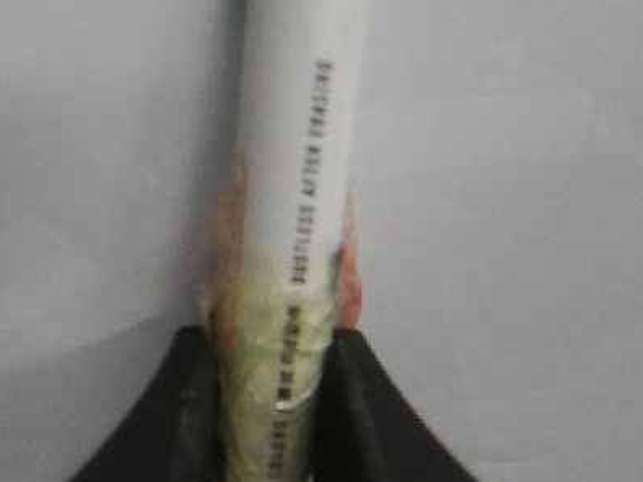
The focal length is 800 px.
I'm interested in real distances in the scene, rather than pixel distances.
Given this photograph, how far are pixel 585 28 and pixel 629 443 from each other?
109mm

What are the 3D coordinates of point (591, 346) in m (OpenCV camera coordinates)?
(0.054, 0.021, 0.168)

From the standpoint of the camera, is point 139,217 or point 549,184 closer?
point 139,217

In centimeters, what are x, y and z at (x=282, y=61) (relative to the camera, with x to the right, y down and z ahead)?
(-0.4, -2.1, 9.0)

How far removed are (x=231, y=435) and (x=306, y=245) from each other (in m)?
0.027

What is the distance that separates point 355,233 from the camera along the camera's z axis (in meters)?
0.129

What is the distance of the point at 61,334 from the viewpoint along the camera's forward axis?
122mm

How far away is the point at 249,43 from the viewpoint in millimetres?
93

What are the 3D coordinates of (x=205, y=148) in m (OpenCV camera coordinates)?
(-0.017, -0.013, 0.114)

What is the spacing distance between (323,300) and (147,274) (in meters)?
0.035

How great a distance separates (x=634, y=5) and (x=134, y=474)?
10.0 cm

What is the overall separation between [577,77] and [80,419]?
0.320 ft

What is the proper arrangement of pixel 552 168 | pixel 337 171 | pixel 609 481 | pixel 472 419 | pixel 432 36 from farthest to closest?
1. pixel 609 481
2. pixel 472 419
3. pixel 552 168
4. pixel 432 36
5. pixel 337 171

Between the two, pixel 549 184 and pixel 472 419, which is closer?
pixel 549 184

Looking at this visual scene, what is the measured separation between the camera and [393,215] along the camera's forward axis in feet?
0.427

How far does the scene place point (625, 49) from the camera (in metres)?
0.130

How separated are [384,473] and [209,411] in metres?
0.024

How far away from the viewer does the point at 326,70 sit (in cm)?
9.1

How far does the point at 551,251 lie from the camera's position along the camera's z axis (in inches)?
5.82

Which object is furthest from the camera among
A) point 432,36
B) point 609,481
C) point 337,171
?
point 609,481

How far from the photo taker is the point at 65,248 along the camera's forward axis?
4.52 inches

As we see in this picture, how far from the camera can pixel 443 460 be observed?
0.280 ft

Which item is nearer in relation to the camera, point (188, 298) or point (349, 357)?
point (349, 357)
